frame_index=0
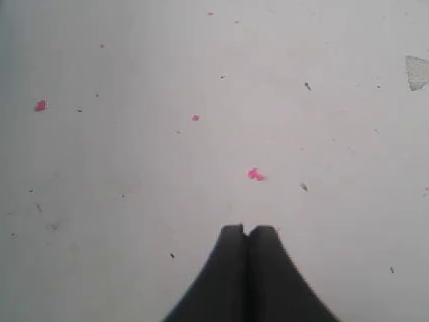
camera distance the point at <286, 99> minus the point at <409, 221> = 56 millimeters.
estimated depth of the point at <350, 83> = 295 millimeters.
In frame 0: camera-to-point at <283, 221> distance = 240 millimeters.
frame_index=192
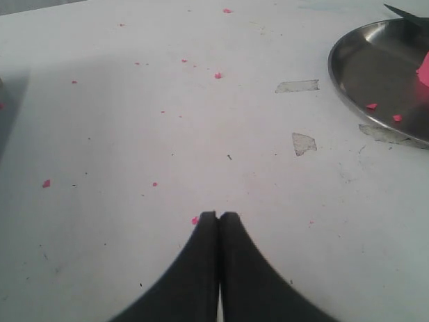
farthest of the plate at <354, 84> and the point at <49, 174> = The plate at <354, 84>.
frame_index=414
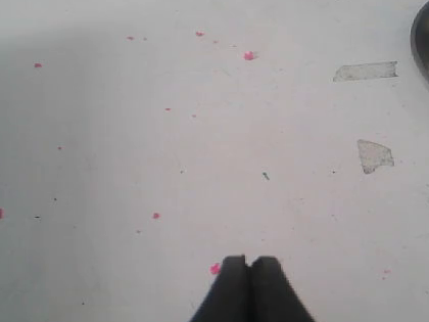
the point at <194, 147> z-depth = 338 millimeters.
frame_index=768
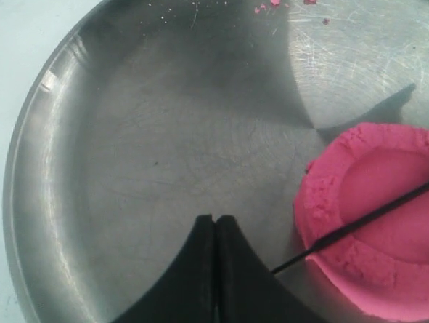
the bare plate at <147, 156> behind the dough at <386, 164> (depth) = 29 millimeters.
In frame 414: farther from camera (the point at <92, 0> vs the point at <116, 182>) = The point at <92, 0>.
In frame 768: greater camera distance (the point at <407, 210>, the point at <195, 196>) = The point at <195, 196>.
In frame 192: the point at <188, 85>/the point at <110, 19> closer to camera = The point at <188, 85>.
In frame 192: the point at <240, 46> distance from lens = 458 millimeters.
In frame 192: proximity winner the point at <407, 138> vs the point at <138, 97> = The point at <407, 138>.
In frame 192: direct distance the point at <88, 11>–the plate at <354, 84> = 443 millimeters.
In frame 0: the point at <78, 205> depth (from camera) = 257 millimeters.
